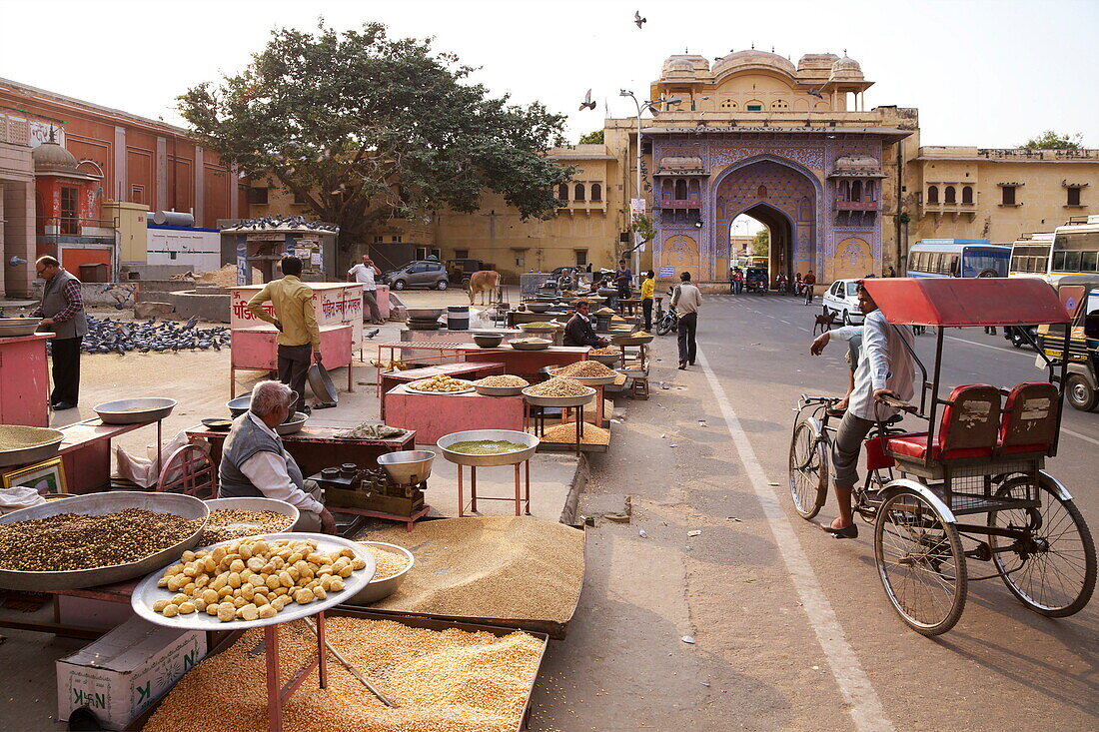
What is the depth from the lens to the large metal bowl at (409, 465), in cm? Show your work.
Edges: (376, 461), (433, 461)
Physical size parallel to the image plane ≈ 36.6 cm
Size in the image = 433 − 376 = 57 px
Focal length ≈ 820 px
Depth = focal length × physical size ÷ size in the image = 820 × 36.6 ÷ 57 = 526.5 cm
